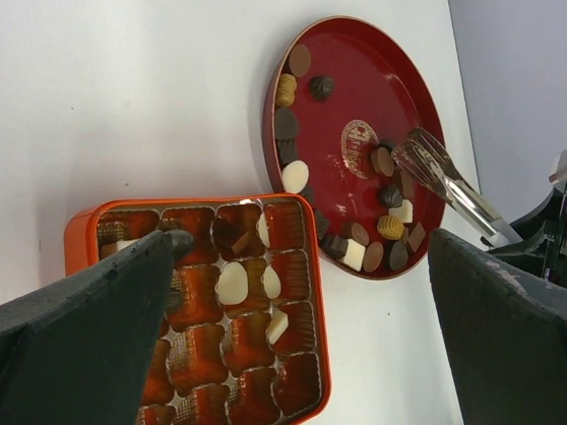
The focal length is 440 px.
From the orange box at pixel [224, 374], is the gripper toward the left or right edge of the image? Right.
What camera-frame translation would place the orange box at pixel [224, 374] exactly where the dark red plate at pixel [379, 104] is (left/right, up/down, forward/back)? Right by 6.1 in, then up by 9.5 in, then forward by 9.3 in.
